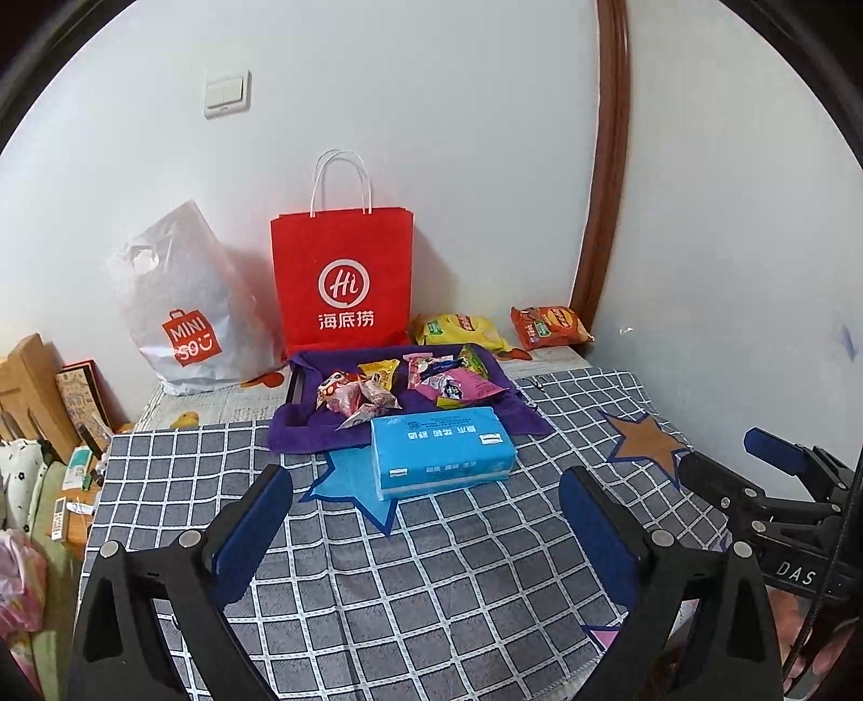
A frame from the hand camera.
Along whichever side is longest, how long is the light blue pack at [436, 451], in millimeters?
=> 157 mm
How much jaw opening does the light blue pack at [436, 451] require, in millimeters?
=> 93 mm
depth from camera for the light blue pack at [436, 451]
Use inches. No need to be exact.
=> 14 in
